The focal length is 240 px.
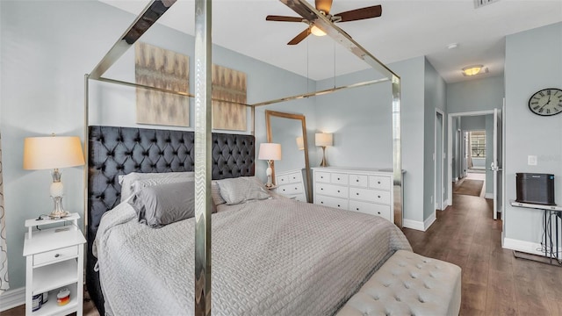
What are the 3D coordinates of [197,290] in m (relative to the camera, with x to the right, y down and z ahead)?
(-0.28, 0.45, 0.80)

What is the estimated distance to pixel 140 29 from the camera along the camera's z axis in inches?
53.3

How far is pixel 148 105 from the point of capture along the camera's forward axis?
2.47m

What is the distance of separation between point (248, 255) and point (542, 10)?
145 inches

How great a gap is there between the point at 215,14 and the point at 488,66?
448 centimetres

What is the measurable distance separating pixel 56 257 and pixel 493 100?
6.73 m

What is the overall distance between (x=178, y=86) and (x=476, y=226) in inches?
189

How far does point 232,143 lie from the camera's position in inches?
123

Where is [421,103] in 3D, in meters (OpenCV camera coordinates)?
(2.16, -0.85, 3.67)

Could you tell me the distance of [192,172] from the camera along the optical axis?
8.57 ft

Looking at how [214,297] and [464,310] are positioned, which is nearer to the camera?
[214,297]

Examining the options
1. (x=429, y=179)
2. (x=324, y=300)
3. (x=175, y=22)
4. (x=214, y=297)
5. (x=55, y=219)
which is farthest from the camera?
(x=429, y=179)

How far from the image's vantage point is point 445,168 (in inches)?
202

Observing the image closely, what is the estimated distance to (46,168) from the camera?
5.57 ft

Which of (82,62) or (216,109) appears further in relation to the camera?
(216,109)

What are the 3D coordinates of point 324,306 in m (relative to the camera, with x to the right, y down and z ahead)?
(0.22, 0.75, 1.20)

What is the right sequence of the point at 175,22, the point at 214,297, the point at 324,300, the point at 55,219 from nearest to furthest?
the point at 214,297
the point at 324,300
the point at 55,219
the point at 175,22

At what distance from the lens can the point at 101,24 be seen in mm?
2197

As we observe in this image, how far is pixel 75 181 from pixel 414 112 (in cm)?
432

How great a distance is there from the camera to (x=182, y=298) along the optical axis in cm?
97

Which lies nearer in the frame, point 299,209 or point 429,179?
point 299,209

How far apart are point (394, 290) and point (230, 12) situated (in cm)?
273

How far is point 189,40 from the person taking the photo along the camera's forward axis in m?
2.83
